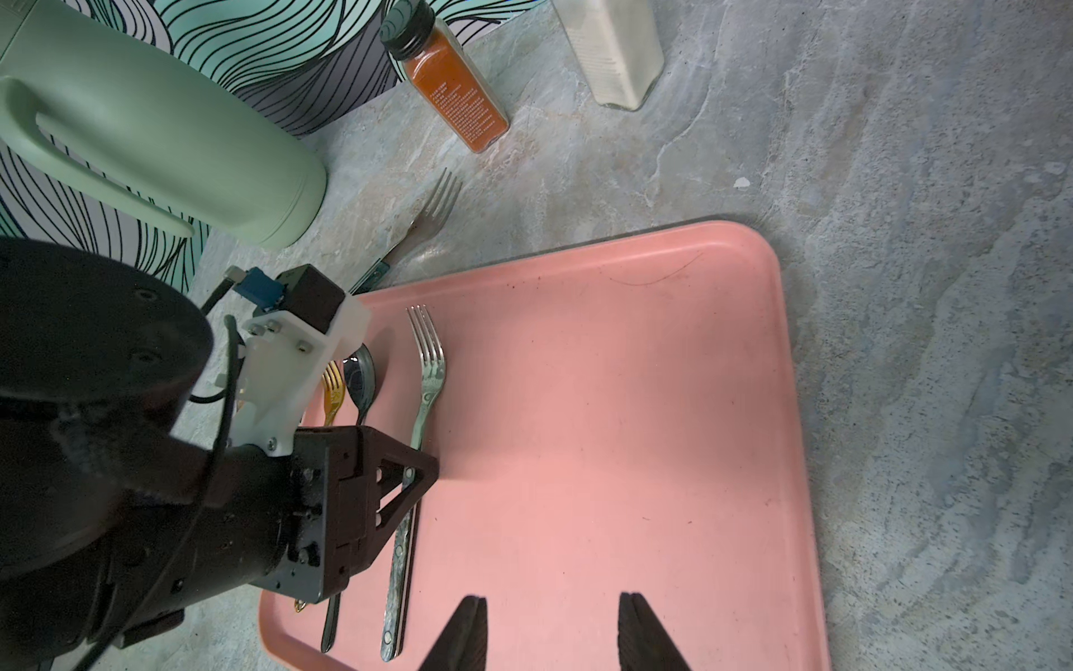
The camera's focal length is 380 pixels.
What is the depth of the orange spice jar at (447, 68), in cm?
27.4
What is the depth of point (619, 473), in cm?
20.6
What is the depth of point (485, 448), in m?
0.247
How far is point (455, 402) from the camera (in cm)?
26.6
